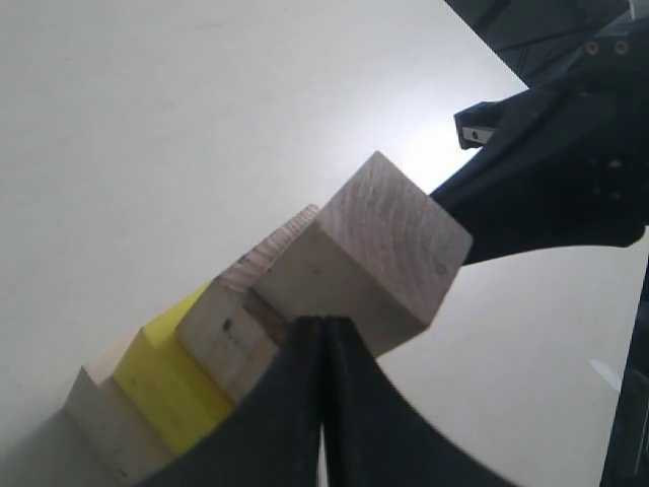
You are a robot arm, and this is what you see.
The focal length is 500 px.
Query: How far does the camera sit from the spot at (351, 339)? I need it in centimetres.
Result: 10.2cm
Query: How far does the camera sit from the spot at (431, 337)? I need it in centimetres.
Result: 43.0cm
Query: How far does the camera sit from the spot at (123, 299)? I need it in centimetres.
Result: 31.5cm
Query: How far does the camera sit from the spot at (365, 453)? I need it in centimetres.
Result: 6.5cm
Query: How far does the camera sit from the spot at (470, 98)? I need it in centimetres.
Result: 68.2cm
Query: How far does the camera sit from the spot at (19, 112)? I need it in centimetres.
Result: 34.5cm
